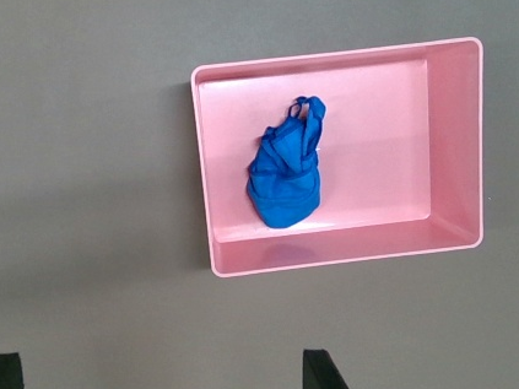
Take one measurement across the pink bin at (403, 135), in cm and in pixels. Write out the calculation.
Physical span ≈ 33.2 cm
Opposite edges: (201, 172), (481, 141)
Span in the image = √((481 - 201)² + (172 - 141)²) = 282 px
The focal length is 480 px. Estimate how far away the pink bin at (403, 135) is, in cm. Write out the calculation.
Depth = focal length · physical span / span in the image = 480 · 33.2 / 282 = 56.5 cm
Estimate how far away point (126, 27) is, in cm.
58.9
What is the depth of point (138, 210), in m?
0.63
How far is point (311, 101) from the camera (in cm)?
56.5
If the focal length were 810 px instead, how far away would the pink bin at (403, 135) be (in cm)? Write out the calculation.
Depth = focal length · physical span / span in the image = 810 · 33.2 / 282 = 95.4 cm
